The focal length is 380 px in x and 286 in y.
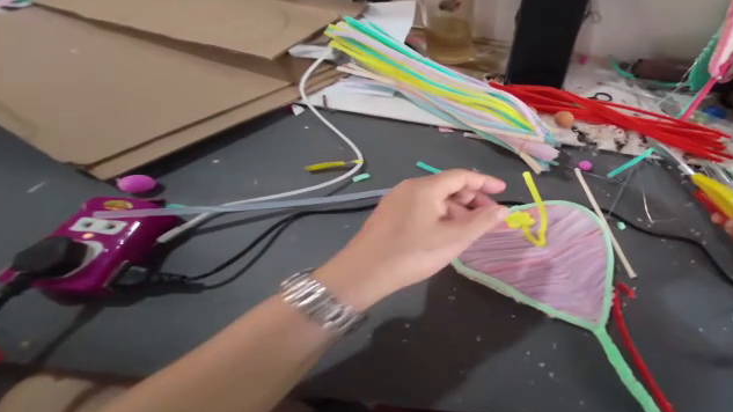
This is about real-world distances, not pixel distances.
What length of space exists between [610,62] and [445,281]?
0.473 metres

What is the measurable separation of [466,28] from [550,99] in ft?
0.615

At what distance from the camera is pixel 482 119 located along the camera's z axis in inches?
15.49

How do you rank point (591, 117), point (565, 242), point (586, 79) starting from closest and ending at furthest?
1. point (565, 242)
2. point (591, 117)
3. point (586, 79)

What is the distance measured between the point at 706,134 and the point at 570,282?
1.023 feet

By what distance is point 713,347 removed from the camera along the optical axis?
241 mm

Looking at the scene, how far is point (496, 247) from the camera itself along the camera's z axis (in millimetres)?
333

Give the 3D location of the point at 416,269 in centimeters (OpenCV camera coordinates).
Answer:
(2.9, 4.9, 22.7)

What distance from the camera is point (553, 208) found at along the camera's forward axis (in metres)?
0.343

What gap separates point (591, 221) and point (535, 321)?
13.7 centimetres

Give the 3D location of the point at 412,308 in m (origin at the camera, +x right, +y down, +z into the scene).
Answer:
(0.040, 0.114, 0.327)

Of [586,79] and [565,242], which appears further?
[586,79]

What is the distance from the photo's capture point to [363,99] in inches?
19.19

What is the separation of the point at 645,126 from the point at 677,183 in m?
0.103

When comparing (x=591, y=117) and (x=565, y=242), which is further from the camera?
(x=591, y=117)

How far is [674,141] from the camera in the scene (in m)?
0.357

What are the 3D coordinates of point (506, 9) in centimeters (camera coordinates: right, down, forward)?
(18.4, -35.8, 48.0)

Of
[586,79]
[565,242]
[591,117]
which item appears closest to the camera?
[565,242]

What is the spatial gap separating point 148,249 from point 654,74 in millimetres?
616

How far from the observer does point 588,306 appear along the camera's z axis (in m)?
0.278

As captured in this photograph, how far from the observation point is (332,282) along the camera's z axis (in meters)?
0.237

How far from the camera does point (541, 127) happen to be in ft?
1.181
